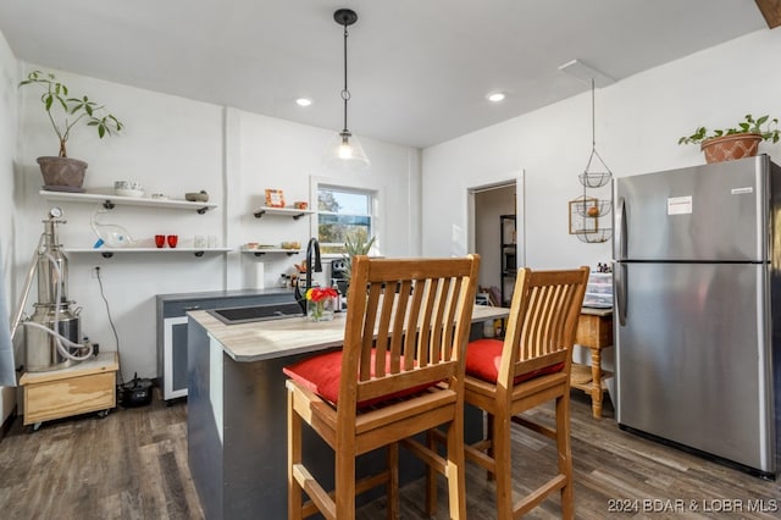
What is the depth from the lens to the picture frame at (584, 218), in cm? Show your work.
Opposite edges: (583, 196), (583, 234)
True size across the view ≈ 33.6 cm
Size in pixels = 234 - 196 = 38 px
Focal length ≈ 380 px
Distance = focal length · true size / size in pixels = 380 · 33.6 / 38 = 336.0 cm
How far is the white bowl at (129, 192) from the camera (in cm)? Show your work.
Opposite edges: (115, 191), (144, 194)
True size across the view ≈ 23.6 cm
Size in pixels = √((144 - 115)² + (194 - 191)²) = 29 px
Distance = focal length · true size / size in pixels = 380 · 23.6 / 29 = 309.2 cm
